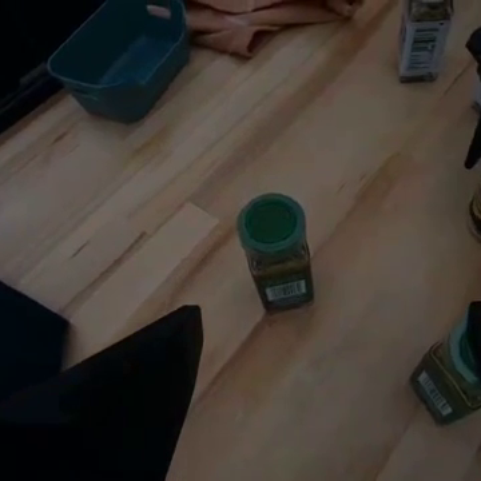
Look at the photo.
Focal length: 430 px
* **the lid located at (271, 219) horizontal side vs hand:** Left
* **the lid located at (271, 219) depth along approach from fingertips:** 18 centimetres
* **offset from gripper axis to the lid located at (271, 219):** Left: 3 centimetres, then down: 3 centimetres
